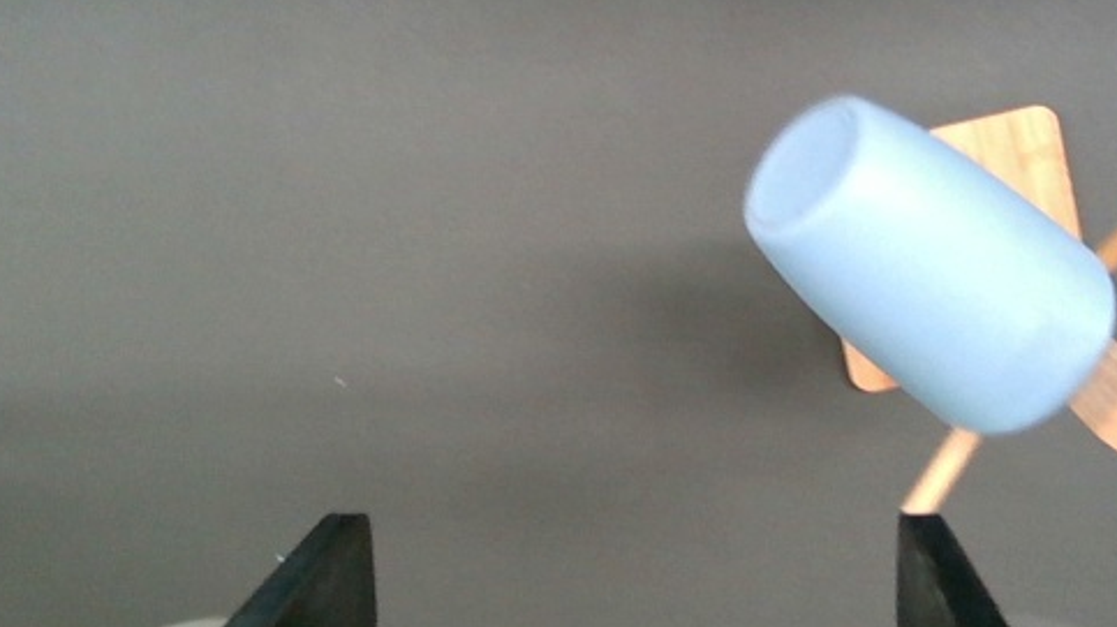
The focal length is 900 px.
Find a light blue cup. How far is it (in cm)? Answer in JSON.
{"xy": [935, 271], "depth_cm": 26.0}
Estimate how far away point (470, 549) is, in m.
0.65
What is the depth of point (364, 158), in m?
0.62
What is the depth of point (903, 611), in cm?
14.5
